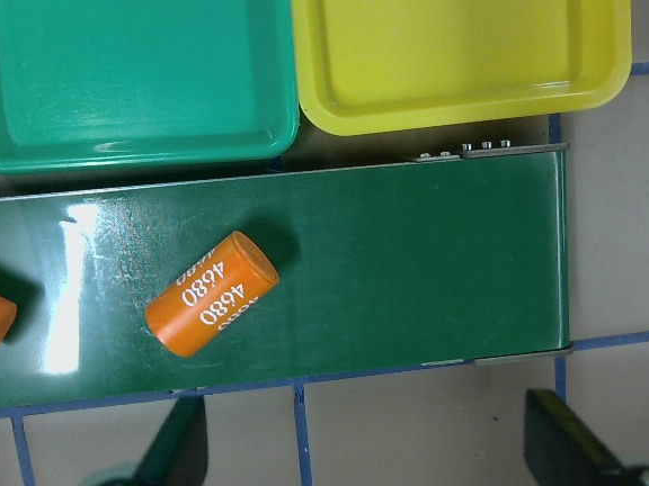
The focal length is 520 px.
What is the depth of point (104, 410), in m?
0.450
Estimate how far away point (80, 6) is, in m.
0.399
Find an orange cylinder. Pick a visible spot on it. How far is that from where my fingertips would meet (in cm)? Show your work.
Where the fingertips would meet: pixel (361, 404), depth ≈ 16.0 cm
Orange cylinder: pixel (234, 275), depth ≈ 34.0 cm
Ahead = object depth - fingertip depth = 34.0 - 16.0 = 18.0 cm
Right of the fingertips ≈ -6.9 cm
Down from the fingertips ≈ -1.9 cm
Distance = sqrt(ahead^2 + right^2 + down^2) = sqrt(18.0^2 + (-6.9)^2 + (-1.9)^2) = 19.4 cm
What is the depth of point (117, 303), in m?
0.371
